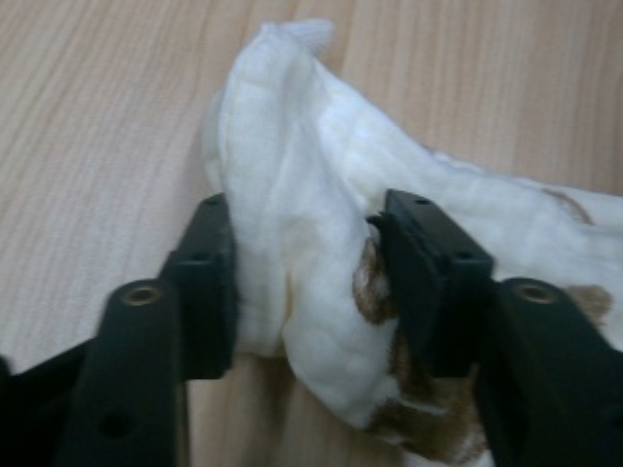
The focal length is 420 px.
Which is nearest the camera out of point (213, 277) and point (341, 111)?
That's point (213, 277).
Estimate how far from the lens point (546, 117) is. (in centimetres)
About 13.6 cm from the camera.
How far from the camera would you say point (143, 244) is in centimetres?
Point (143, 244) sits about 10.9 cm away.
Which is farther away in this picture, point (174, 32) or point (435, 187)?
It's point (174, 32).
What's the depth to point (585, 209) in centimetres?
It's roughly 10.7 cm from the lens.
